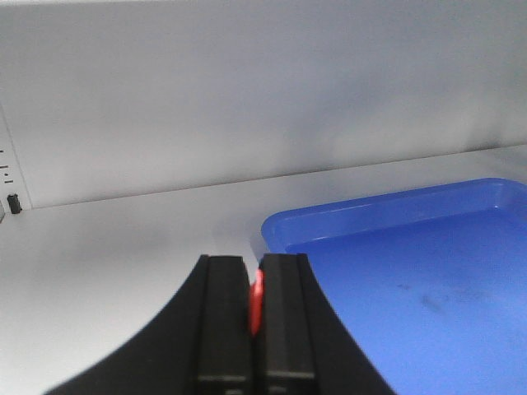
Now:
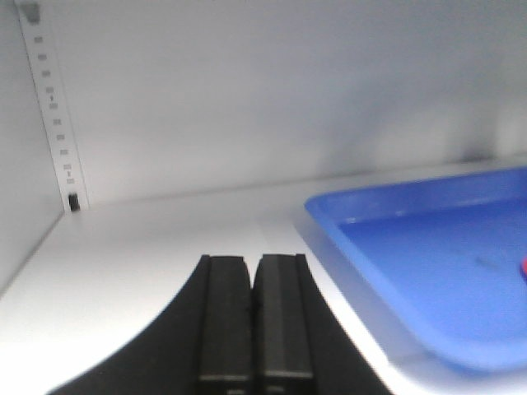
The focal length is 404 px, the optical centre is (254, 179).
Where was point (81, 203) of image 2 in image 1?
[23, 204]
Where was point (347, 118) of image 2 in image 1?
[308, 116]
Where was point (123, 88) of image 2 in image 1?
[63, 82]
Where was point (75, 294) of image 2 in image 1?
[17, 337]
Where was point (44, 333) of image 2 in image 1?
out of view
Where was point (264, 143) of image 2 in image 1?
[222, 141]
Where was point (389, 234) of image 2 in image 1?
[341, 259]
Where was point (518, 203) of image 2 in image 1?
[466, 220]
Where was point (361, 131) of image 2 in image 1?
[323, 128]
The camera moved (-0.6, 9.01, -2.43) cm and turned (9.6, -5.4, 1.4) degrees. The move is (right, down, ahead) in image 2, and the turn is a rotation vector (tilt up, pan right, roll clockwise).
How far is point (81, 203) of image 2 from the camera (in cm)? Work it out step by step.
Match in image 1: (23, 204)
Lens distortion: small
Without the rotation = (23, 204) rotated by (-9.6, 5.4, -1.4) degrees = (68, 276)
Shift in y = 276 − 203 = 73 px
Pixels from centre = 276 − 179 = 97 px
Depth = (focal length × move down − pixels from centre × move ahead) ÷ shift = (404 × 9.01 − 97 × (-2.43)) ÷ 73 = (3640.04 − (-235.71)) ÷ 73 = 3875.75 ÷ 73 = 53.1 cm
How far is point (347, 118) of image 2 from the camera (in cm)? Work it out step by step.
Match in image 1: (308, 116)
Lens distortion: small
Without the rotation = (308, 116) rotated by (-9.6, 5.4, -1.4) degrees = (346, 182)
Shift in y = 182 − 118 = 64 px
Pixels from centre = 182 − 179 = 3 px
Depth = (focal length × move down − pixels from centre × move ahead) ÷ shift = (404 × 9.01 − 3 × (-2.43)) ÷ 64 = (3640.04 − (-7.29)) ÷ 64 = 3647.33 ÷ 64 = 57.0 cm
